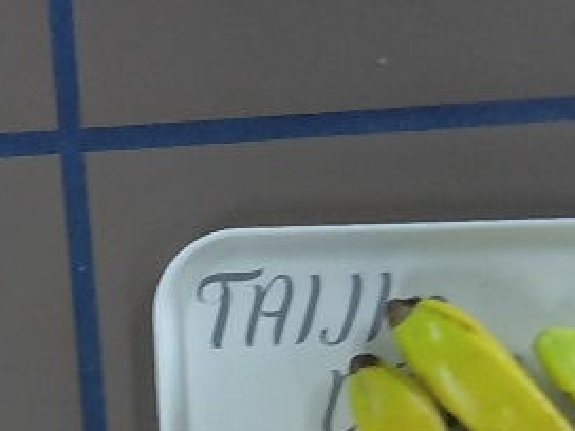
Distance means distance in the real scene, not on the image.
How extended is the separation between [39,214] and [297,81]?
11.7 cm

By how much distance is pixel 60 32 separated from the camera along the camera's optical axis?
39.5 centimetres

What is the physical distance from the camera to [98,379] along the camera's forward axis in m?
0.39

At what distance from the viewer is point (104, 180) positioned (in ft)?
1.30

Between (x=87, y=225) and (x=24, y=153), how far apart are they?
3.9 cm

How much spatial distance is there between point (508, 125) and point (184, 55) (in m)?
0.13

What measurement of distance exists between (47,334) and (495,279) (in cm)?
18.3

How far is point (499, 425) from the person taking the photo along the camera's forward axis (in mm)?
373

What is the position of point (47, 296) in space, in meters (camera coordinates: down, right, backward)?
(0.033, -0.097, -0.391)

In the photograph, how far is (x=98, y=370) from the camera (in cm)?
39.2

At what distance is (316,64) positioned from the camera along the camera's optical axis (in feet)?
1.32

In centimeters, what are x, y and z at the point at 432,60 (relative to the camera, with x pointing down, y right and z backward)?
(-6.2, 5.8, -40.8)

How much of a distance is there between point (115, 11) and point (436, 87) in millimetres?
133

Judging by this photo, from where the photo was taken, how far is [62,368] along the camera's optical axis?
391 millimetres

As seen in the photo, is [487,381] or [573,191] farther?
[573,191]

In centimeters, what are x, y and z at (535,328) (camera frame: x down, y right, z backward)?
(4.6, 10.0, -40.7)

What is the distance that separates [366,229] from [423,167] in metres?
0.04

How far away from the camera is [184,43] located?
0.40 metres

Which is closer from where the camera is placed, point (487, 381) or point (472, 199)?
point (487, 381)

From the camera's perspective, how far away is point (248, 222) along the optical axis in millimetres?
399
